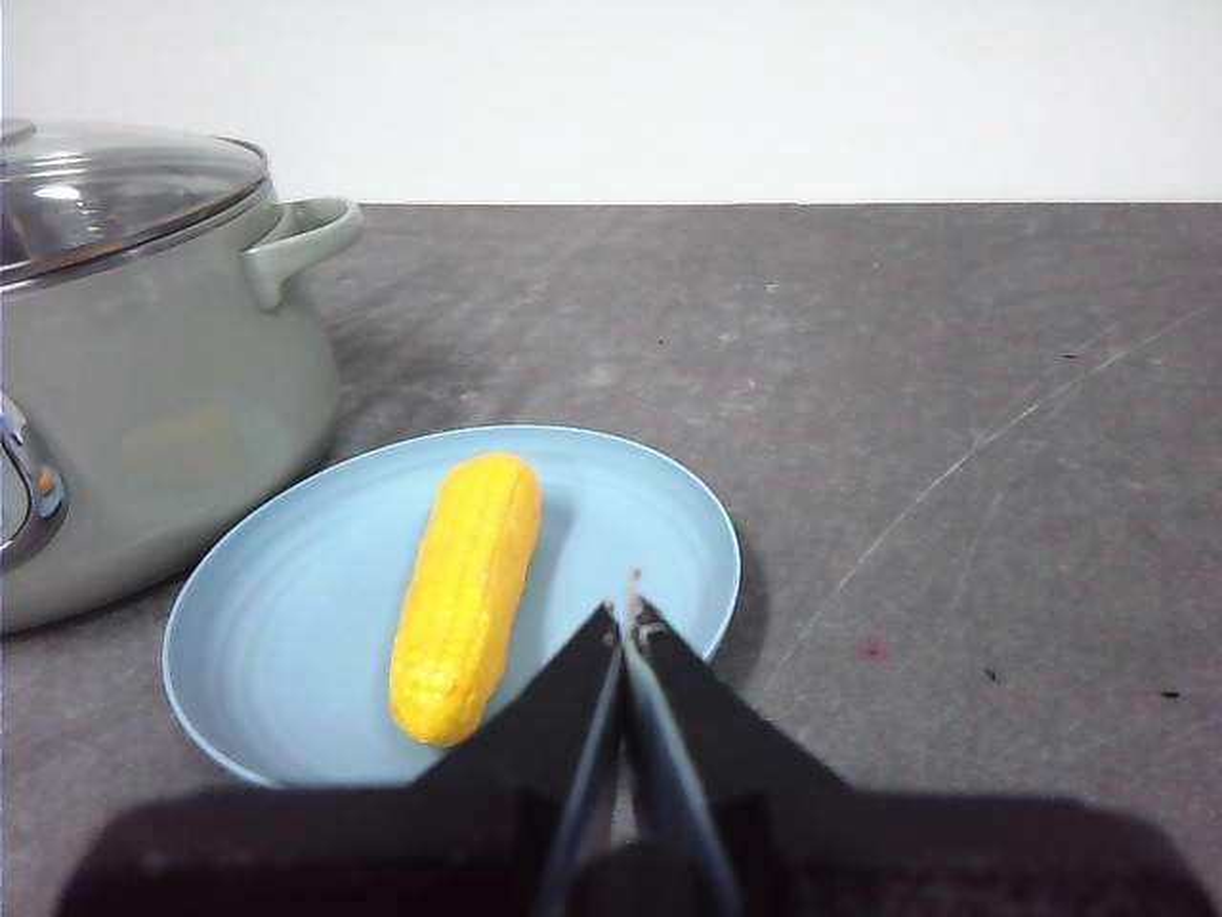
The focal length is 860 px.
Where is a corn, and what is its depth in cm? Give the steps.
Location: (472, 558)
Edges: (411, 584), (516, 610)
Size in the image = √((516 - 411)² + (610 - 584)²) = 108 px
Actual size ≈ 3.6 cm
Distance from the camera = focal length · actual size / size in the image = 860 · 3.6 / 108 = 28.7 cm
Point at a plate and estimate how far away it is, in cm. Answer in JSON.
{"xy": [281, 625], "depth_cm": 31.7}
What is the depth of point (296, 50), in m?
0.770
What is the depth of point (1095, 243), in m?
0.599
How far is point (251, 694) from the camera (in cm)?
28.7
